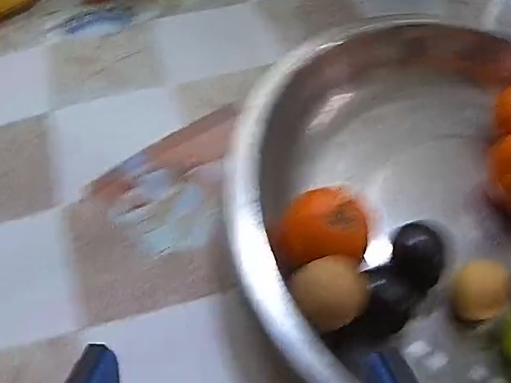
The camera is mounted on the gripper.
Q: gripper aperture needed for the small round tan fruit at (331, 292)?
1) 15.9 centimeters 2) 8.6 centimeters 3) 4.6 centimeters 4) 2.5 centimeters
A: 4
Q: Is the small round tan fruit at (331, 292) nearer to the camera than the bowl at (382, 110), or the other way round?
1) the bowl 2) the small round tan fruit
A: 2
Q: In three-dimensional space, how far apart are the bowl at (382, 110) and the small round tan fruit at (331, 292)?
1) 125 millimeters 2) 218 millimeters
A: 1
